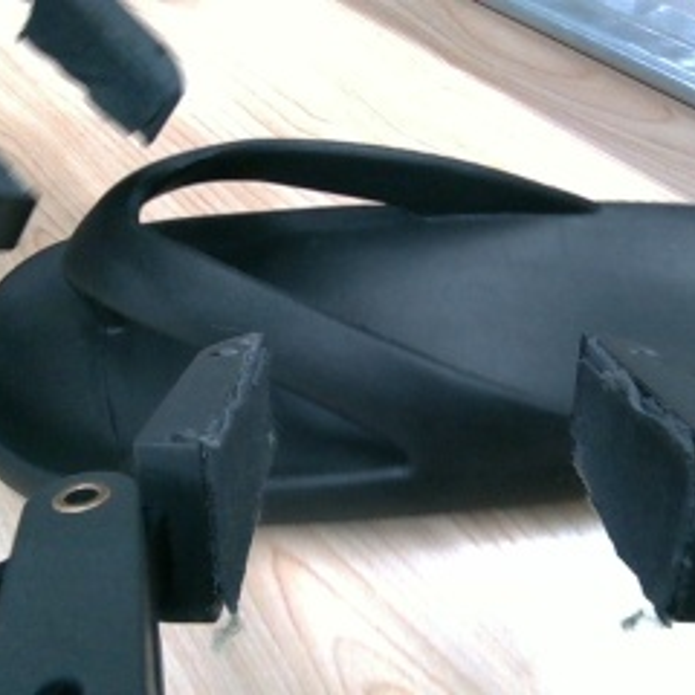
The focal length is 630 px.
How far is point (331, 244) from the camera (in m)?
0.210
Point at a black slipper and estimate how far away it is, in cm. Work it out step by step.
Location: (421, 299)
Opposite edges: (419, 154), (419, 511)
Span in the image = 511 - 154 = 357 px
Physical span ≈ 10.5 cm
Distance from the camera = focal length × physical span / span in the image = 630 × 10.5 / 357 = 18.5 cm
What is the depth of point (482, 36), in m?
0.297
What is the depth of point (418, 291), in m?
0.196
